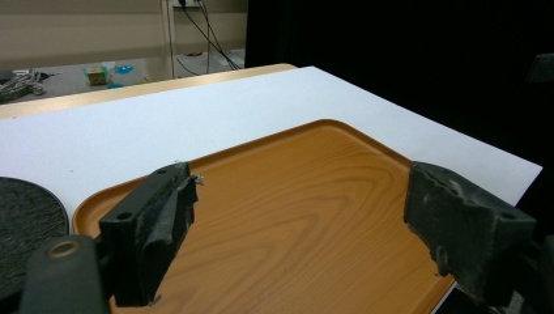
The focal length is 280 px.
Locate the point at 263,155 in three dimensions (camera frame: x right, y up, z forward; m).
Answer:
(-0.016, 0.002, 0.367)

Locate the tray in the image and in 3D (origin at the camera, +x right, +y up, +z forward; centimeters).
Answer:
(314, 196), at (4.3, -4.5, 31.3)

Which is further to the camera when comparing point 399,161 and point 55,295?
point 399,161

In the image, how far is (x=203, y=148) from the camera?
0.37 m

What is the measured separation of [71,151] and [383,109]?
0.48 metres

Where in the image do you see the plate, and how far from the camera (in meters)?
(21,223), 0.231 meters

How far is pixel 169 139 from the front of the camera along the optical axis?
37.5cm

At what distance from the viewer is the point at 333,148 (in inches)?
15.77

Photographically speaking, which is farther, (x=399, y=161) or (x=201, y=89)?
(x=201, y=89)

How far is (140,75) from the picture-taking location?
6.594 feet

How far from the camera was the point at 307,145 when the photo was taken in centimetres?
39.9

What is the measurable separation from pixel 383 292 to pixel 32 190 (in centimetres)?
31.8

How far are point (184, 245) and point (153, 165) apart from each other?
124mm

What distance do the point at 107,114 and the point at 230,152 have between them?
20.0 centimetres

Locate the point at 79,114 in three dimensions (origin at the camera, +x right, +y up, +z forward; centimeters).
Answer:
(-27.6, 5.9, 39.4)

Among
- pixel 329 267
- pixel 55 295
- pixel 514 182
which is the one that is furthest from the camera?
pixel 514 182

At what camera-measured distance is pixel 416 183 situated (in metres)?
0.08

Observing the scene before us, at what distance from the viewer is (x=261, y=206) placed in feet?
0.96

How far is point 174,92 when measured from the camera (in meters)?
0.49
